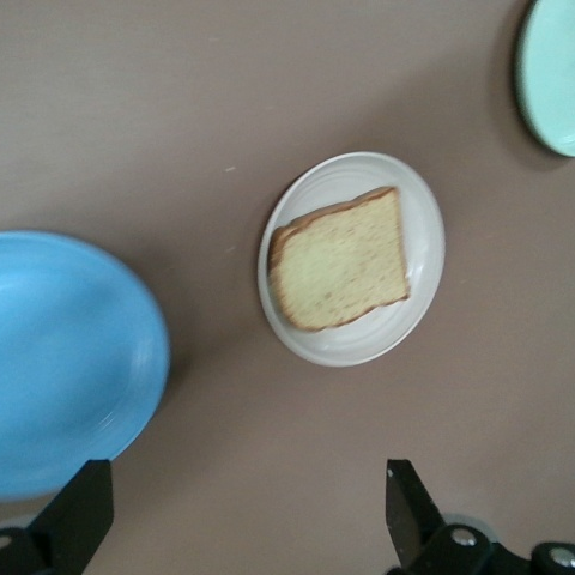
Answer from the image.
Relative to the point where the closed fingertips meet, find the position of the bread along the camera axes x right, y down, z forward. Give the answer in centimeters.
[6.2, -8.9, 26.1]
